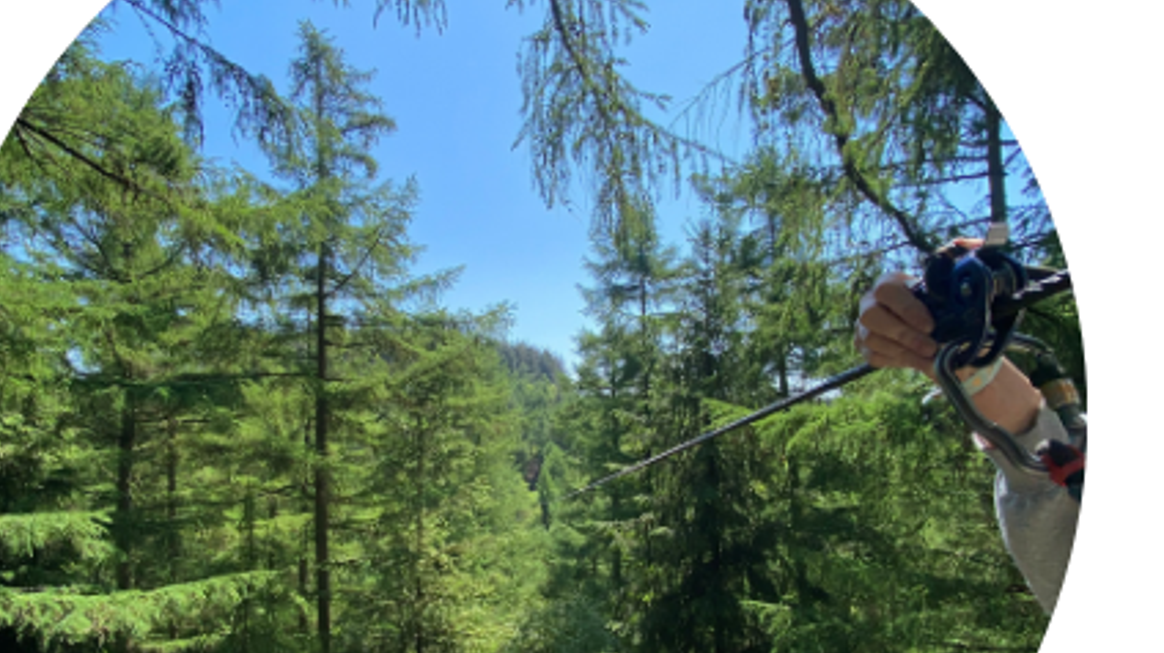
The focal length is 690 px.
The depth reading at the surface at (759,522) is 2.11 meters.
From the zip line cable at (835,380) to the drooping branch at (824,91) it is 0.89 meters.
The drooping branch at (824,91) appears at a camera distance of 2.09 meters.
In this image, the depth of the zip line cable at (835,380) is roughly 1.95 meters.
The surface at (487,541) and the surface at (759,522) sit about 0.83 meters from each other.
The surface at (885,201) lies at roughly 2.09 meters from the camera.
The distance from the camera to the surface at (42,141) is 2.28 meters.
